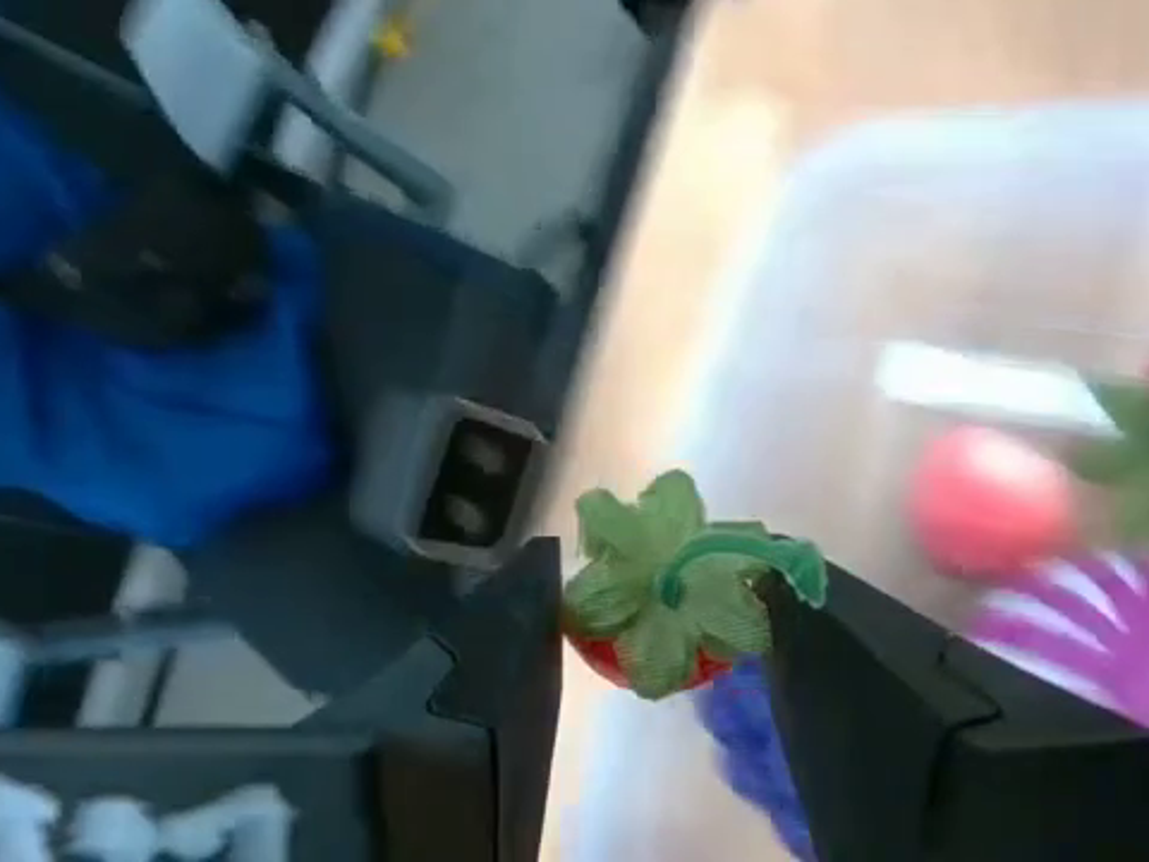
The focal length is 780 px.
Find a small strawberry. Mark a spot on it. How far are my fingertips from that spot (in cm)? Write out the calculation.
Where the fingertips would meet: at (659, 567), depth ≈ 10.9 cm
Small strawberry: at (661, 606), depth ≈ 9.7 cm
Forward = object depth - fingertip depth = 9.7 - 10.9 = -1.2 cm
Right of the fingertips ≈ -0.1 cm
Down from the fingertips ≈ 0.3 cm
Straight-line distance = √(forward² + right² + down²) = √((-1.2)² + (-0.1)² + 0.3²) = 1.2 cm
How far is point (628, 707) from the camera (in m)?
0.22
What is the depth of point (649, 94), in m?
0.26
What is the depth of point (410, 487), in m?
0.21
